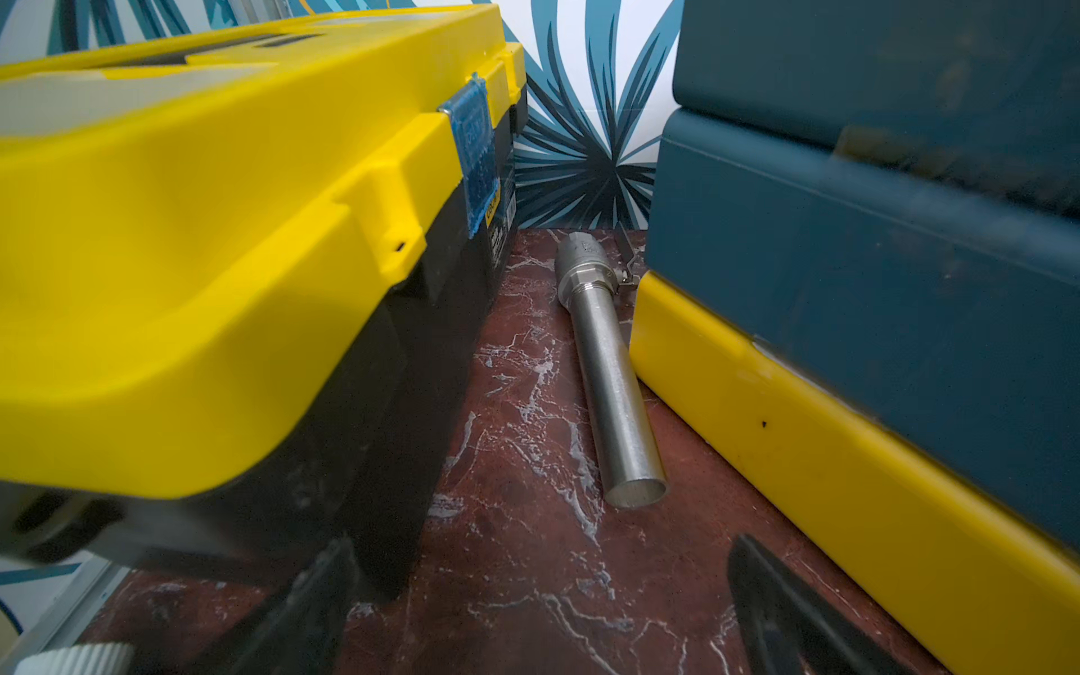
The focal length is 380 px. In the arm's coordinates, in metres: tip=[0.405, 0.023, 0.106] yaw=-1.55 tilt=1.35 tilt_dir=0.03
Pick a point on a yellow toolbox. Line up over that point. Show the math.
Yellow toolbox: pixel (253, 261)
Spot straight below the gripper: (540, 655)
Offset right in the picture ≈ -0.057 m
Offset up in the picture ≈ 0.027 m
Picture right, in the arm's axes = (cos(yaw), sin(yaw)) = (cos(-1.55), sin(-1.55)) = (0.021, -1.000)
Picture up, in the arm's axes = (-sin(yaw), cos(yaw)) = (1.000, 0.021)
Move = offset right · picture right + offset up · picture up = -0.057 · (0.021, -1.000) + 0.027 · (1.000, 0.021) = (0.026, 0.058) m
Target = tip + move = (0.405, 0.023) + (0.026, 0.058) = (0.431, 0.081) m
Length of the move = √(0.026² + 0.058²) = 0.064 m
Lined up before the move (within 0.02 m)? 0.064 ≥ 0.02, so no
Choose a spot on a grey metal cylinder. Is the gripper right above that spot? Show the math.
Grey metal cylinder: pixel (631, 467)
Spot straight below the gripper: (540, 655)
Offset right in the picture ≈ 0.045 m
Offset up in the picture ≈ 0.062 m
Picture right, in the arm's axes = (cos(yaw), sin(yaw)) = (cos(-1.55), sin(-1.55)) = (0.021, -1.000)
Picture up, in the arm's axes = (-sin(yaw), cos(yaw)) = (1.000, 0.021)
Move = offset right · picture right + offset up · picture up = 0.045 · (0.021, -1.000) + 0.062 · (1.000, 0.021) = (0.063, -0.044) m
Target = tip + move = (0.405, 0.023) + (0.063, -0.044) = (0.468, -0.021) m
Length of the move = √(0.063² + (-0.044)²) = 0.077 m
Lined up (within 0.02 m)? 0.077 ≥ 0.02, so no
